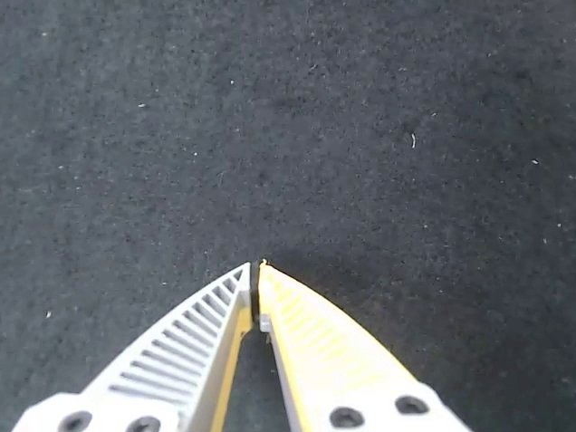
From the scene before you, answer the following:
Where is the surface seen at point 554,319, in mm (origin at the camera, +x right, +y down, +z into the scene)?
(88, 34, 138)

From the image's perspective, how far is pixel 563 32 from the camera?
0.479 ft

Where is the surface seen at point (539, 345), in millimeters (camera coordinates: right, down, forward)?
(82, 42, 137)

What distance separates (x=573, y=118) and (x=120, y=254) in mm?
160

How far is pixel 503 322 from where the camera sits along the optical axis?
0.137m

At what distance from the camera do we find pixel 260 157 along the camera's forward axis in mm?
138

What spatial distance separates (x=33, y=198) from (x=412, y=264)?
0.127m

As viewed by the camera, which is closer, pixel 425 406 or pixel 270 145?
pixel 425 406

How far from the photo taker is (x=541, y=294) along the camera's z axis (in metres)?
0.138

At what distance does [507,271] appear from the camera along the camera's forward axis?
0.138 meters

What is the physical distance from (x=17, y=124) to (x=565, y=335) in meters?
0.195

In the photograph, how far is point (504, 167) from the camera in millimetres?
141

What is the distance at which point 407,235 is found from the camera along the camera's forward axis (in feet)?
0.454

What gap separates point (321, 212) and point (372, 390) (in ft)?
0.224

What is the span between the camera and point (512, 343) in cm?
13.7
